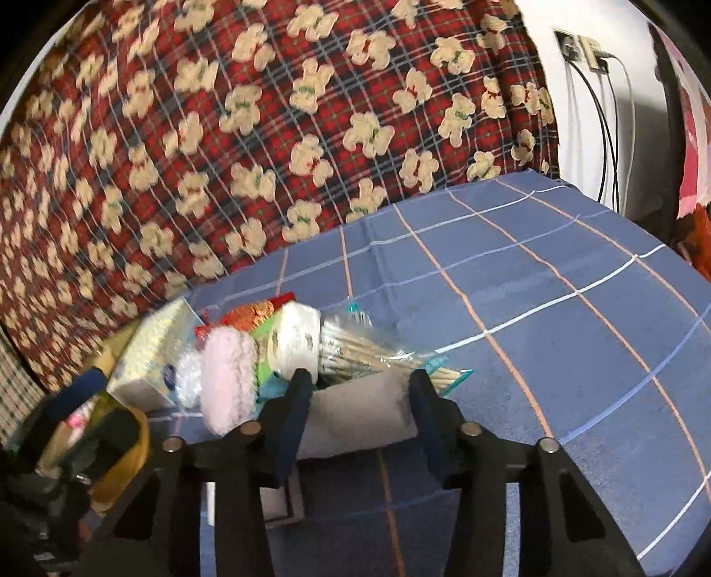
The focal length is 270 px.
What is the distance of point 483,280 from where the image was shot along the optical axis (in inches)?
8.52

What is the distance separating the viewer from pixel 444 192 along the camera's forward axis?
389 millimetres

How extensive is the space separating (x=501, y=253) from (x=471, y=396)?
155mm

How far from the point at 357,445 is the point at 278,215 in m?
0.38

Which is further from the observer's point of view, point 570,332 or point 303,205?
point 303,205

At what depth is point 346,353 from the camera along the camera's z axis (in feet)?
0.53

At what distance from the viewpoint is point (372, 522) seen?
0.10m

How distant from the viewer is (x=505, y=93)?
0.30m

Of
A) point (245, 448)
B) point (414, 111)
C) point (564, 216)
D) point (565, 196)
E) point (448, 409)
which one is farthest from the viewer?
point (414, 111)

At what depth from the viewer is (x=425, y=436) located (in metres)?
0.09

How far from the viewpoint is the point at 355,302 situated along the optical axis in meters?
0.25

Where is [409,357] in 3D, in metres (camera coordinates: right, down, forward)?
(0.028, 0.028, 0.147)

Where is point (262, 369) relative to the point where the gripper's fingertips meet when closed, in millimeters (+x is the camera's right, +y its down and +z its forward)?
(-61, 3, 31)

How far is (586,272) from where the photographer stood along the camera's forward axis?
0.573 ft

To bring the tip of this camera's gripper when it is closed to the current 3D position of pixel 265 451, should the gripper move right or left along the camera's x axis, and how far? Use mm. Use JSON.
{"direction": "left", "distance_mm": 28}

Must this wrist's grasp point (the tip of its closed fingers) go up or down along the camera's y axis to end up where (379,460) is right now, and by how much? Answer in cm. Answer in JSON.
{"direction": "down", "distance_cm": 4.9}

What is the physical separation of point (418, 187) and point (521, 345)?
0.33 metres

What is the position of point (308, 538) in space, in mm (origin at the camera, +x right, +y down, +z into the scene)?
(-27, 124, 105)

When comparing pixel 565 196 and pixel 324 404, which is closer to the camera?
pixel 324 404

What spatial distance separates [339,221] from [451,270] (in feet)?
0.79

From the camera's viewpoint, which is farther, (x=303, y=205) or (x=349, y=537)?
(x=303, y=205)

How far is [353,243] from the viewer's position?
1.160ft

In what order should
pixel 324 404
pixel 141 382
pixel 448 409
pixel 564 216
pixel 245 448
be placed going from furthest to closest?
pixel 564 216
pixel 141 382
pixel 324 404
pixel 448 409
pixel 245 448

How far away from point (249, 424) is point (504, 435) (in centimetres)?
12.3

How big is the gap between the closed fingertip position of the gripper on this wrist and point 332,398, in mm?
21

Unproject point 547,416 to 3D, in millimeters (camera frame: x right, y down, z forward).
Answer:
(103, 61, 114)

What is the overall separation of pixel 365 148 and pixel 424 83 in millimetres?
143
